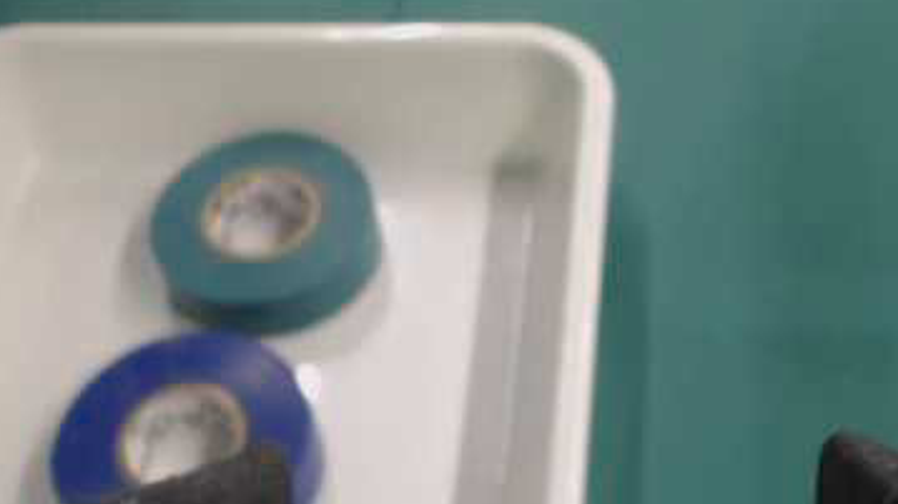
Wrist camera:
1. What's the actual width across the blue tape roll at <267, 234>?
6.7 centimetres or so.
